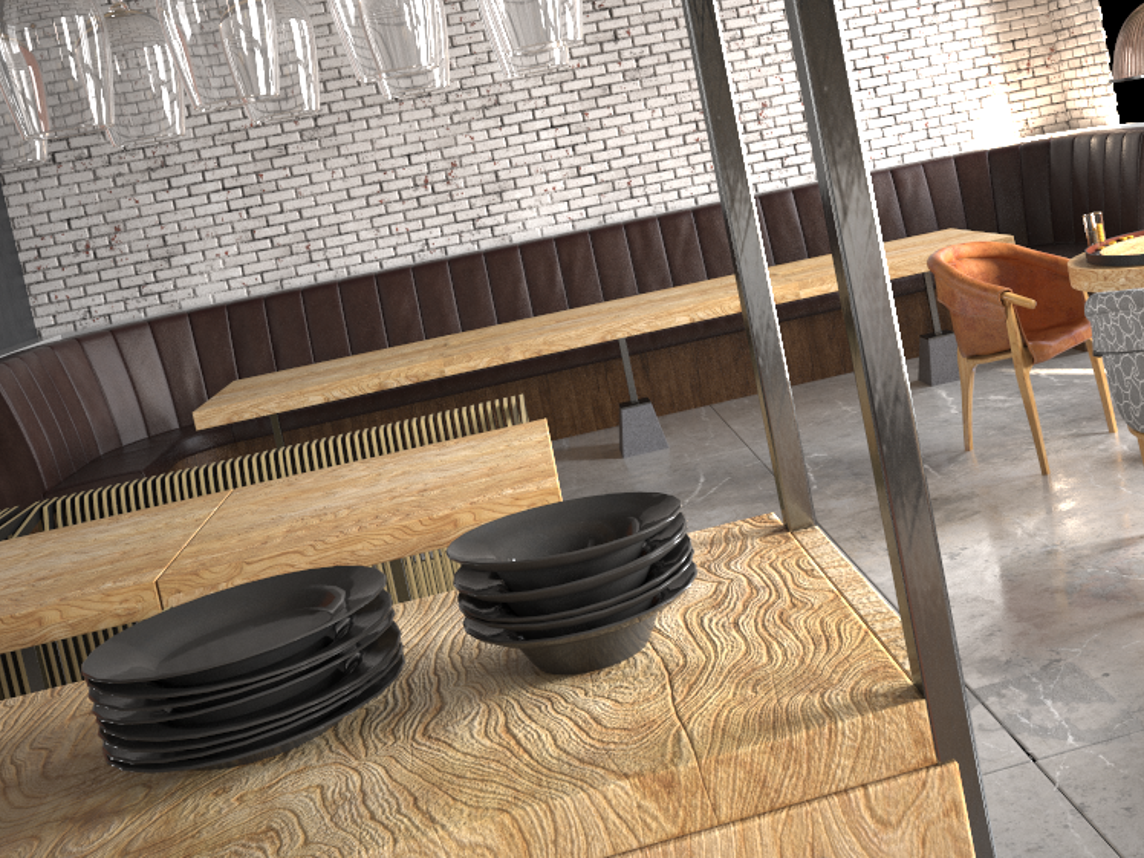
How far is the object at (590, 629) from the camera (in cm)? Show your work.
Edges: (463, 622), (694, 579)
Physical size: about 25.7 cm
Size in the image = sqrt((694 - 463)^2 + (622 - 579)^2) = 235 px
Focal length: about 1360 px
Depth = focal length * physical size / size in the image = 1360 * 25.7 / 235 = 148.7 cm
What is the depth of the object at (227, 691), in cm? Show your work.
Edges: (91, 699), (393, 628)
Physical size: about 32.9 cm
Size in the image = sqrt((393 - 91)^2 + (699 - 628)^2) = 310 px
Depth = focal length * physical size / size in the image = 1360 * 32.9 / 310 = 144.3 cm
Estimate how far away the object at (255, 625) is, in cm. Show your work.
Edges: (86, 677), (386, 583)
Physical size: about 33.2 cm
Size in the image = sqrt((386 - 86)^2 + (677 - 583)^2) = 314 px
Depth = focal length * physical size / size in the image = 1360 * 33.2 / 314 = 143.8 cm
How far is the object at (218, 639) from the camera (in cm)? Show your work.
Edges: (87, 681), (387, 590)
Physical size: about 33.1 cm
Size in the image = sqrt((387 - 87)^2 + (681 - 590)^2) = 313 px
Depth = focal length * physical size / size in the image = 1360 * 33.1 / 313 = 143.8 cm
